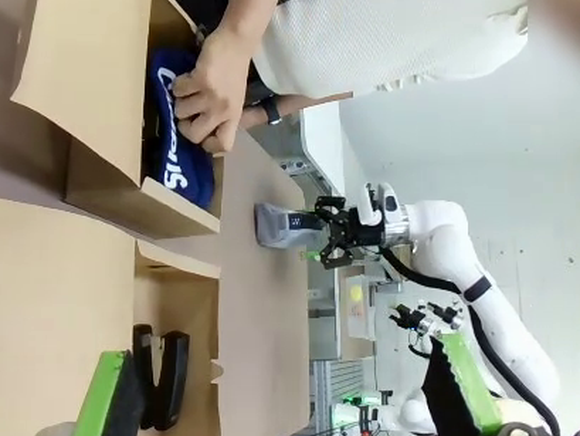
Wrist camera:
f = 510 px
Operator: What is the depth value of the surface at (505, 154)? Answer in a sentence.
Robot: The distance from the camera to the surface at (505, 154) is 371 cm.
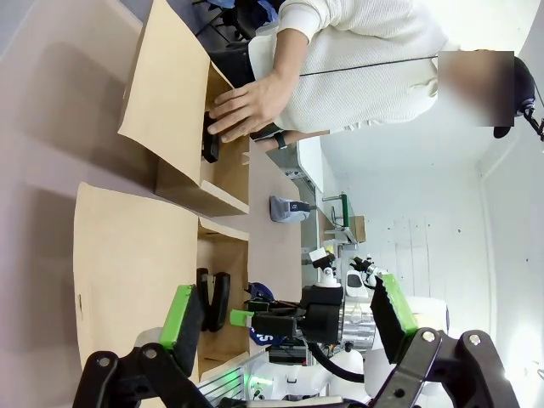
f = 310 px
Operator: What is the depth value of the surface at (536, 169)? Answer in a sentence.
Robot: The distance from the camera to the surface at (536, 169) is 211 cm.
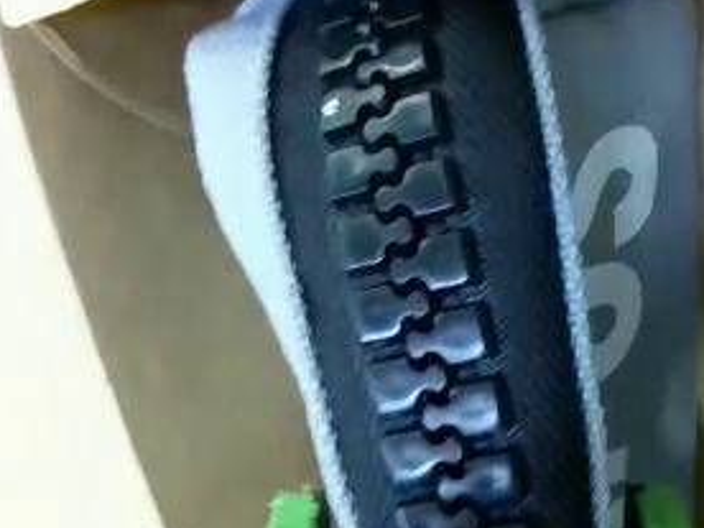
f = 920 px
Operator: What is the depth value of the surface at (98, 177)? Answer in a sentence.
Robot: The distance from the camera to the surface at (98, 177) is 16 cm.
